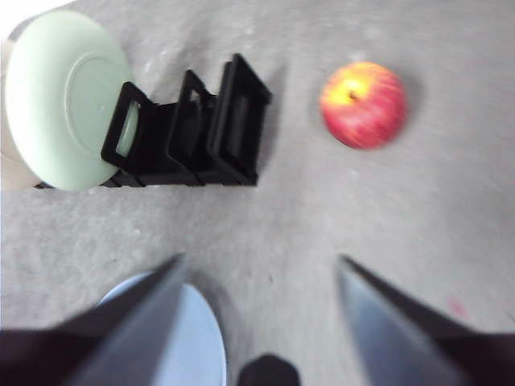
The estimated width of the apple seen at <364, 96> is 2.8 inches.
